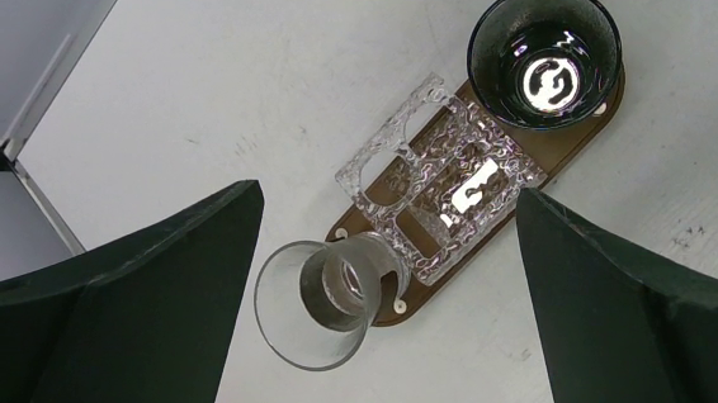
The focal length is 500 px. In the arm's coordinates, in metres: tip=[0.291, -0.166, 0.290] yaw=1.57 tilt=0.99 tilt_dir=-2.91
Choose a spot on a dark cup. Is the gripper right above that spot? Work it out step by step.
Dark cup: pixel (546, 57)
Going straight down, the gripper lands at: (489, 183)
Offset right in the picture ≈ 0.033 m
Offset up in the picture ≈ 0.083 m
Picture right, in the arm's axes = (cos(yaw), sin(yaw)) = (cos(1.57), sin(1.57)) = (0.001, 1.000)
Picture up, in the arm's axes = (-sin(yaw), cos(yaw)) = (-1.000, 0.001)
Move = offset right · picture right + offset up · picture up = 0.033 · (0.001, 1.000) + 0.083 · (-1.000, 0.001) = (-0.083, 0.033) m
Target = tip + move = (0.291, -0.166) + (-0.083, 0.033) = (0.208, -0.133) m
Distance to move = √((-0.083)² + 0.033²) = 0.089 m
Lined up (within 0.02 m)? 0.089 ≥ 0.02, so no
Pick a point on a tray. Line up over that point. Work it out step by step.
Tray: pixel (565, 148)
Going straight down, the gripper lands at: (489, 183)
Offset right in the picture ≈ 0.043 m
Offset up in the picture ≈ 0.025 m
Picture right, in the arm's axes = (cos(yaw), sin(yaw)) = (cos(1.57), sin(1.57)) = (0.001, 1.000)
Picture up, in the arm's axes = (-sin(yaw), cos(yaw)) = (-1.000, 0.001)
Move = offset right · picture right + offset up · picture up = 0.043 · (0.001, 1.000) + 0.025 · (-1.000, 0.001) = (-0.025, 0.043) m
Target = tip + move = (0.291, -0.166) + (-0.025, 0.043) = (0.266, -0.123) m
Distance to move = √((-0.025)² + 0.043²) = 0.050 m
Lined up already (within 0.02 m)? 0.050 ≥ 0.02, so no
